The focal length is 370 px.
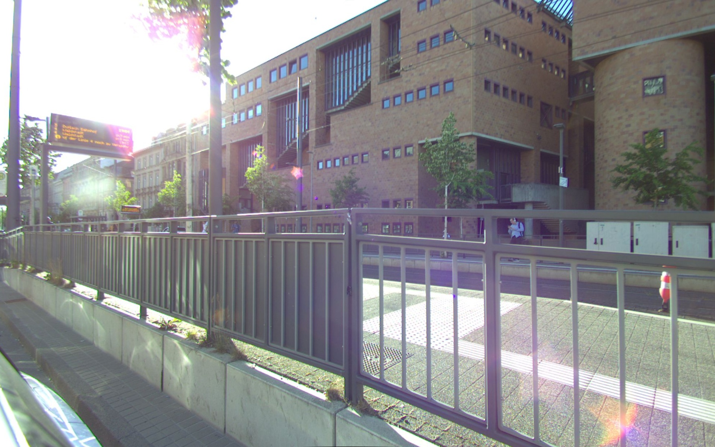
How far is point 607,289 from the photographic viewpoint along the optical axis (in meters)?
8.69

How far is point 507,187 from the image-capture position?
3202 cm

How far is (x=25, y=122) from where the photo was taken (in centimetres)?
1503

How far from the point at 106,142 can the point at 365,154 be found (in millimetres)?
26626

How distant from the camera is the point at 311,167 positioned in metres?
39.0

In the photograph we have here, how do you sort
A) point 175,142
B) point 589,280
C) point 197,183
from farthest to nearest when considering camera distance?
point 175,142
point 197,183
point 589,280

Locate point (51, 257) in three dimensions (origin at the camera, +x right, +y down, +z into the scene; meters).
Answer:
(-5.23, 0.59, 6.47)

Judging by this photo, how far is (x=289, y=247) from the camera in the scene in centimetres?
2178

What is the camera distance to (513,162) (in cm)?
3277

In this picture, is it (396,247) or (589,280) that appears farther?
(396,247)

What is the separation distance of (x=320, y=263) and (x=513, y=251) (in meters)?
7.46

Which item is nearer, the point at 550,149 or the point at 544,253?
the point at 544,253

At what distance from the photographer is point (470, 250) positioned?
1481 centimetres

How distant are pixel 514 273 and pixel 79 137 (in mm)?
11665

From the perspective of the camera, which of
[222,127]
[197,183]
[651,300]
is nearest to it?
[222,127]

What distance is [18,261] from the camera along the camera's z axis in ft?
29.1

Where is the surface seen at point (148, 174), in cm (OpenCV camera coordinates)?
(-3732, -852, 6818)

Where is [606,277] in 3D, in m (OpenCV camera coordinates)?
(6.41, 1.36, 9.35)

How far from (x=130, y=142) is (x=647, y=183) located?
75.6ft

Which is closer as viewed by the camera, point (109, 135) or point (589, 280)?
point (109, 135)

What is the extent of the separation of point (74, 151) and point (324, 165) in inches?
1175

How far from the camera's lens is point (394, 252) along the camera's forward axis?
17.1 m

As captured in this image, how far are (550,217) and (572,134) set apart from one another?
38.6 ft
